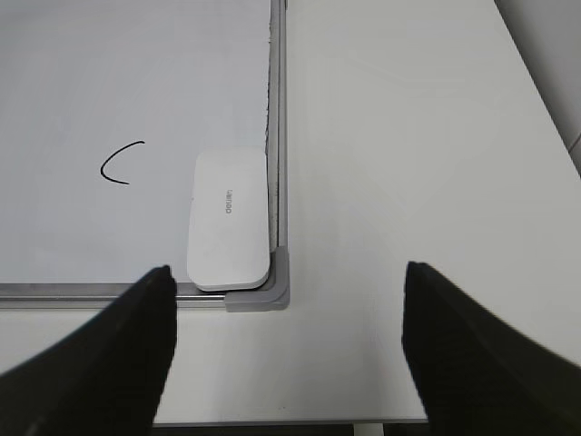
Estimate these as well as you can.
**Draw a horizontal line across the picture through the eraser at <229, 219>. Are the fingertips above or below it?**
below

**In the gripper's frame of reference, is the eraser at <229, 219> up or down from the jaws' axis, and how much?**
0.089 metres down

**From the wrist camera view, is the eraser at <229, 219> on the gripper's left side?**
yes

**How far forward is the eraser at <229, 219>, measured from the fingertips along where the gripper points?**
0.224 metres

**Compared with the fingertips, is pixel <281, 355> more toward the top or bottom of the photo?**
bottom

